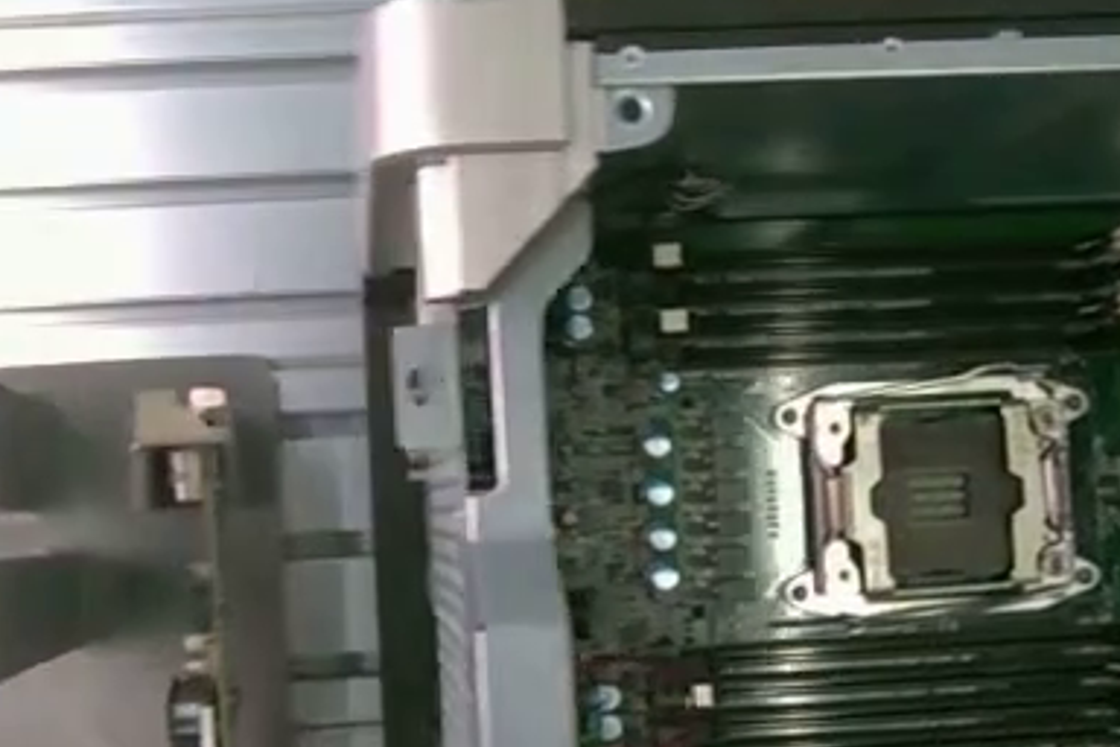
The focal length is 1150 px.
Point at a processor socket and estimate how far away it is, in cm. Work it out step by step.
Position in the image: (934, 477)
Endpoints: (805, 498), (1067, 487)
Size in the image = √((1067 − 805)² + (498 − 487)²) = 262 px
True size ≈ 8.5 cm
Distance = focal length × true size / size in the image = 1150 × 8.5 / 262 = 37.3 cm
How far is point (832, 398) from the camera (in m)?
0.365
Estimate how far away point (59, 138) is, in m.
0.383
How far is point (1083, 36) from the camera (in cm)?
22.0
